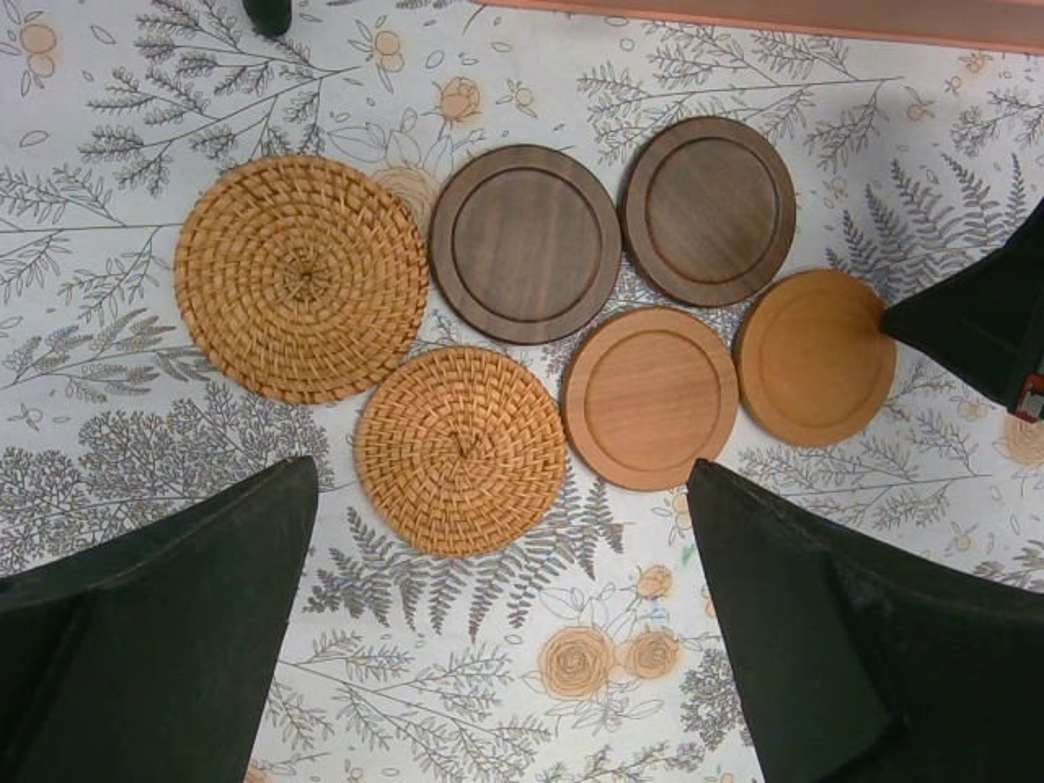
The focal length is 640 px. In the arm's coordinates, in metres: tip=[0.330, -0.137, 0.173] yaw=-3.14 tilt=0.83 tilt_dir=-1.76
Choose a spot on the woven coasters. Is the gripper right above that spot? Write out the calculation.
Woven coasters: at (299, 278)
Going straight down, the gripper lands at: (442, 414)
Error right in the picture ≈ -0.063 m
Error up in the picture ≈ 0.060 m
Picture right, in the arm's axes = (cos(yaw), sin(yaw)) = (cos(-3.14), sin(-3.14)) = (-1.000, -0.002)
Picture up, in the arm's axes = (-sin(yaw), cos(yaw)) = (0.002, -1.000)
Move = error right × picture right + error up × picture up = -0.063 × (-1.000, -0.002) + 0.060 × (0.002, -1.000) = (0.063, -0.060) m
Goal = tip + move = (0.330, -0.137) + (0.063, -0.060) = (0.393, -0.197) m
Distance to move = √(0.063² + (-0.060)²) = 0.087 m
Lined up (within 0.02 m)? 0.087 ≥ 0.02, so no
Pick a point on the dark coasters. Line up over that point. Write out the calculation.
Dark coasters: at (527, 242)
Going straight down, the gripper lands at: (442, 414)
Error right in the picture ≈ 0.038 m
Error up in the picture ≈ 0.079 m
Picture right, in the arm's axes = (cos(yaw), sin(yaw)) = (cos(-3.14), sin(-3.14)) = (-1.000, -0.002)
Picture up, in the arm's axes = (-sin(yaw), cos(yaw)) = (0.002, -1.000)
Move = error right × picture right + error up × picture up = 0.038 × (-1.000, -0.002) + 0.079 × (0.002, -1.000) = (-0.038, -0.079) m
Goal = tip + move = (0.330, -0.137) + (-0.038, -0.079) = (0.292, -0.216) m
Distance to move = √((-0.038)² + (-0.079)²) = 0.088 m
Already lined up (within 0.02 m)? 0.088 ≥ 0.02, so no
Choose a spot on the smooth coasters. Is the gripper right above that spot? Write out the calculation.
Smooth coasters: at (650, 398)
Going straight down, the gripper lands at: (442, 414)
Error right in the picture ≈ 0.100 m
Error up in the picture ≈ 0.007 m
Picture right, in the arm's axes = (cos(yaw), sin(yaw)) = (cos(-3.14), sin(-3.14)) = (-1.000, -0.002)
Picture up, in the arm's axes = (-sin(yaw), cos(yaw)) = (0.002, -1.000)
Move = error right × picture right + error up × picture up = 0.100 × (-1.000, -0.002) + 0.007 × (0.002, -1.000) = (-0.100, -0.007) m
Goal = tip + move = (0.330, -0.137) + (-0.100, -0.007) = (0.230, -0.144) m
Distance to move = √((-0.100)² + (-0.007)²) = 0.100 m
Lined up (within 0.02 m)? 0.100 ≥ 0.02, so no
